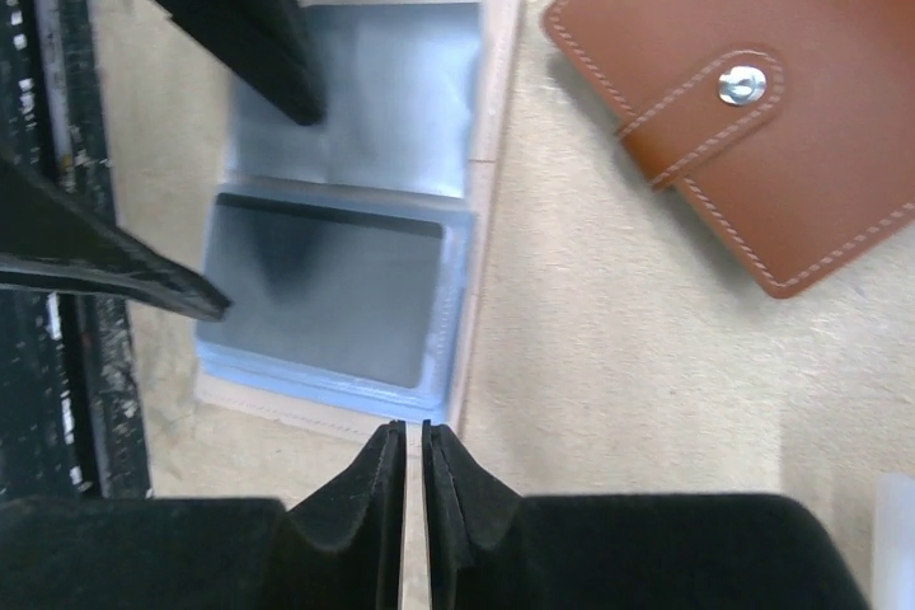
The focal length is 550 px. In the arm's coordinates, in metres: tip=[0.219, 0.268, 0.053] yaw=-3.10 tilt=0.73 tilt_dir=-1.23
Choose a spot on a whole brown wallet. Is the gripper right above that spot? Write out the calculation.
Whole brown wallet: pixel (798, 149)
Going straight down, the gripper lands at: (445, 377)
Offset right in the picture ≈ 0.095 m
Offset up in the picture ≈ 0.069 m
Picture right, in the arm's axes = (cos(yaw), sin(yaw)) = (cos(-3.10), sin(-3.10)) = (-0.999, -0.042)
Picture up, in the arm's axes = (-sin(yaw), cos(yaw)) = (0.042, -0.999)
Move = offset right × picture right + offset up × picture up = 0.095 × (-0.999, -0.042) + 0.069 × (0.042, -0.999) = (-0.092, -0.073) m
Goal = tip + move = (0.219, 0.268) + (-0.092, -0.073) = (0.127, 0.195) m
Length of the move = √((-0.092)² + (-0.073)²) = 0.117 m
Lined up (within 0.02 m)? 0.117 ≥ 0.02, so no
